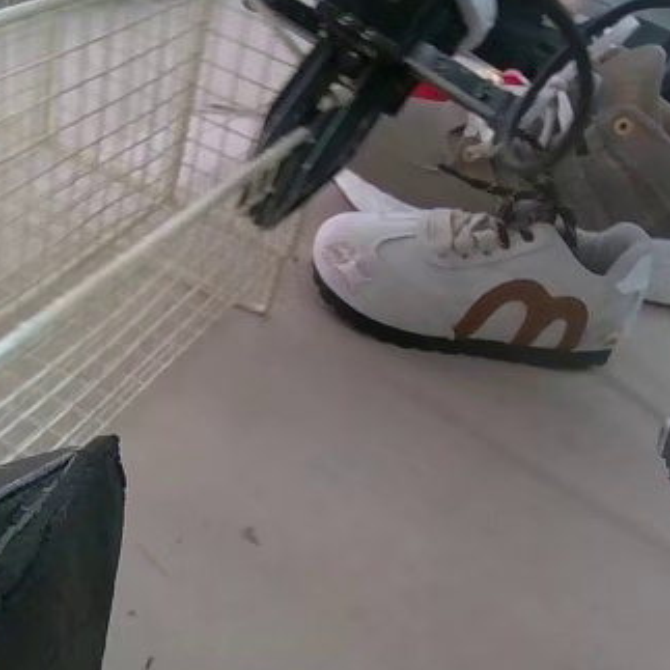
please estimate depth for the shoe at (436, 281)
Give it in centimetres.
About 38.2 centimetres
Length of the shoe at (436, 281) (centimetres)?
About 15.8 centimetres
Tell me the width of the shoe at (436, 281) in the real world. Give it in centimetres.
About 6.6 centimetres
